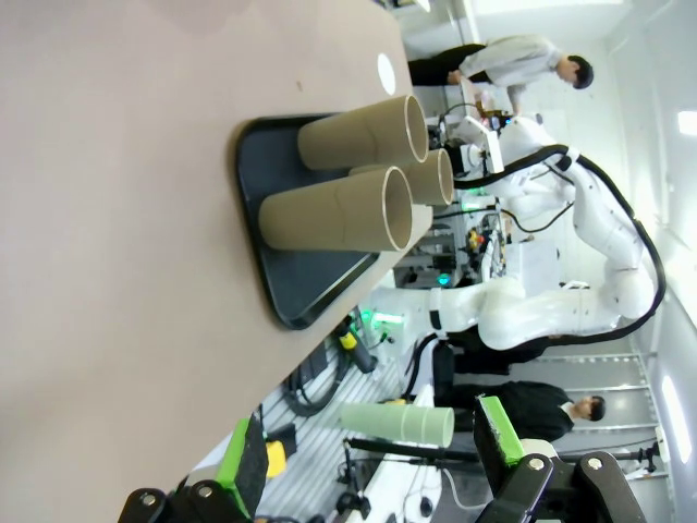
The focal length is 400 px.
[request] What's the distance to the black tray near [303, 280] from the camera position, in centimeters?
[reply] 52 cm
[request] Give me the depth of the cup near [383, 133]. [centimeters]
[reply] 44 cm
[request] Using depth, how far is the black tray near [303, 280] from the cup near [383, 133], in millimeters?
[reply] 213 mm
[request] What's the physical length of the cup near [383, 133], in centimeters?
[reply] 17 cm
